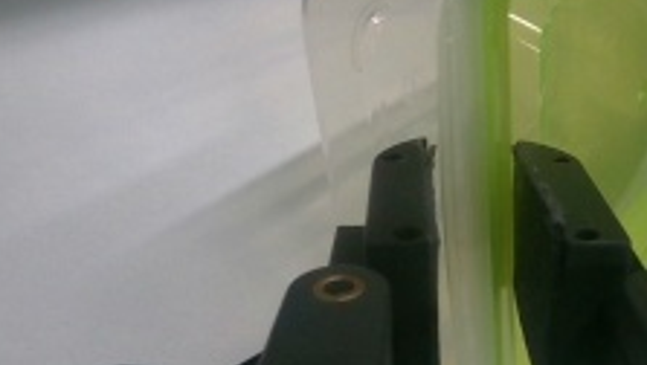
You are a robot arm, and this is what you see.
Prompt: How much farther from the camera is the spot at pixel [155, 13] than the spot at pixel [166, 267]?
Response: 3.6 cm.

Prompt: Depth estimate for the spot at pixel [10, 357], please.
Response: Roughly 12.3 cm from the viewpoint.

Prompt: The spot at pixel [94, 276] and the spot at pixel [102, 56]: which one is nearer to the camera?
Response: The spot at pixel [94, 276] is closer.

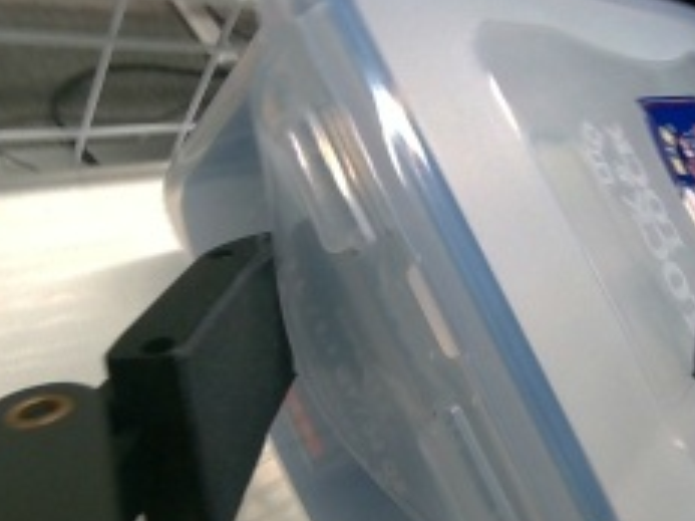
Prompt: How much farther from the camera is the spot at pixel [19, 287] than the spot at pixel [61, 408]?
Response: 25.1 cm.

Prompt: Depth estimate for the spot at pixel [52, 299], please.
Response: Roughly 33.5 cm from the viewpoint.

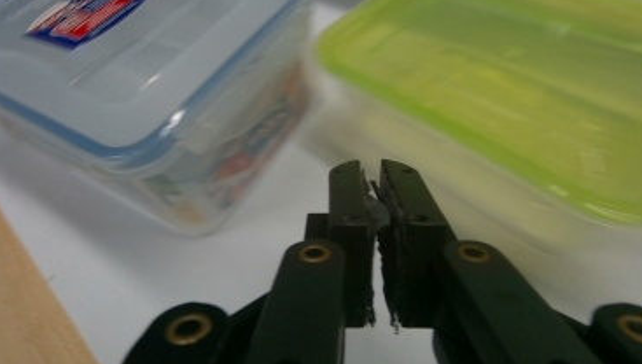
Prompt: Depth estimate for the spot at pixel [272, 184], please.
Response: Roughly 20.0 cm from the viewpoint.

